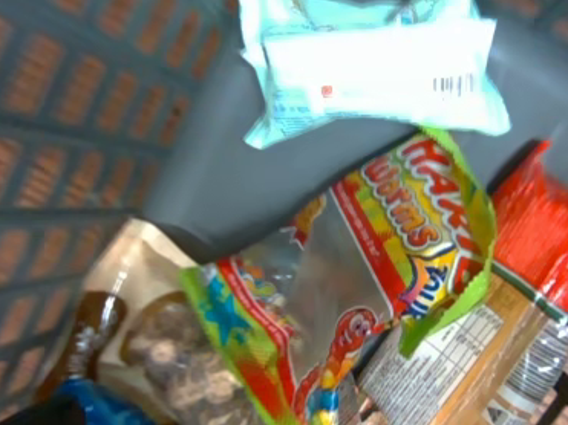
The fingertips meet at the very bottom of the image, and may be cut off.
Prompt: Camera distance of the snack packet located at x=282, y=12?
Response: 22.0 cm

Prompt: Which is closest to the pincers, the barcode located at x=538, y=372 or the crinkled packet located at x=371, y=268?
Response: the crinkled packet

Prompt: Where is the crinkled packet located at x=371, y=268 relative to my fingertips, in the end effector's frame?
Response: 1.4 cm to the right, then 3.3 cm down, then 12.1 cm forward

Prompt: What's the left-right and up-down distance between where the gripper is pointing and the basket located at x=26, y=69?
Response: 9.6 cm to the left, then 5.4 cm up

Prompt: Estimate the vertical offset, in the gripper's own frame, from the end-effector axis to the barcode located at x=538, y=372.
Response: 7.8 cm down

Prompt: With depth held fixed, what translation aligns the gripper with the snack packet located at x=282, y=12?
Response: 2.5 cm to the left, then 6.8 cm up

